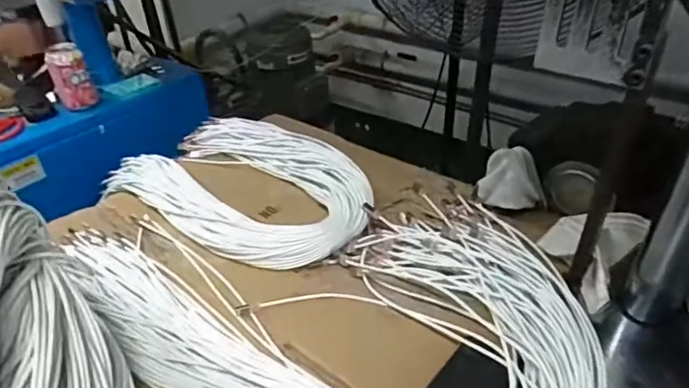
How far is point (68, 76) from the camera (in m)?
0.88
